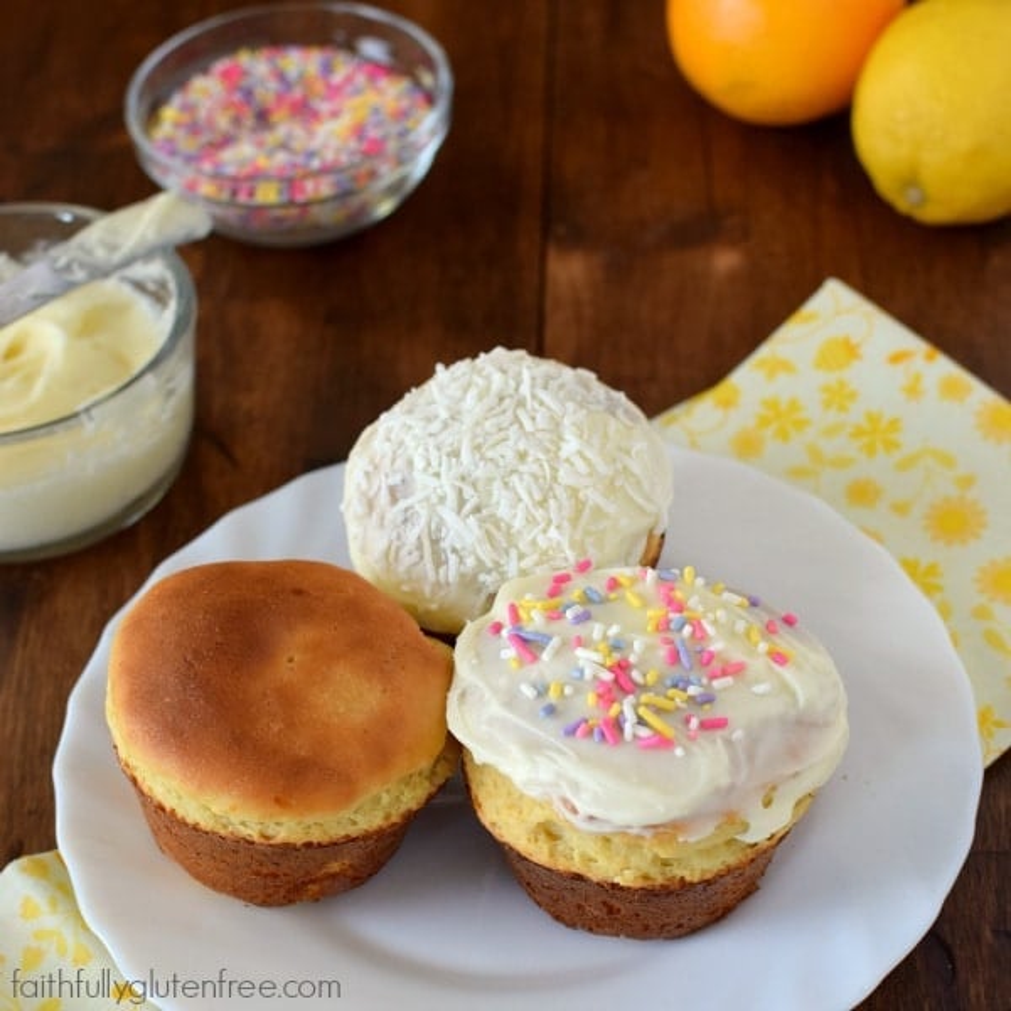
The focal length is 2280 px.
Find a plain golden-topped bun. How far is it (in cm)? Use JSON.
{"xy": [278, 725], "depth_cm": 45.7}
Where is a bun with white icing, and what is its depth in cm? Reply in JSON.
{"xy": [641, 742], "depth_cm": 44.3}
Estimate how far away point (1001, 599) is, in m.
0.548
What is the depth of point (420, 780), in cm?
47.0
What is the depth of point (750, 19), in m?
0.647
